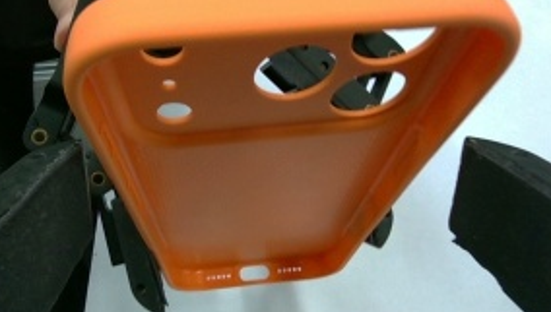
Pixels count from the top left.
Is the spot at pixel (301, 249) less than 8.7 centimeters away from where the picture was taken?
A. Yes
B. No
B.
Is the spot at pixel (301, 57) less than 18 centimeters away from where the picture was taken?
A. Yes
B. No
A.
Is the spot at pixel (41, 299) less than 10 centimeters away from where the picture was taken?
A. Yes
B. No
A.
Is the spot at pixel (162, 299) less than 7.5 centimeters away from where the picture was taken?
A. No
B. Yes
A.
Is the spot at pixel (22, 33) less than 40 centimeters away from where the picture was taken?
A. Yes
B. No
A.
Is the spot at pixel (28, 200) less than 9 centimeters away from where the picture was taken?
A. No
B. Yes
B.
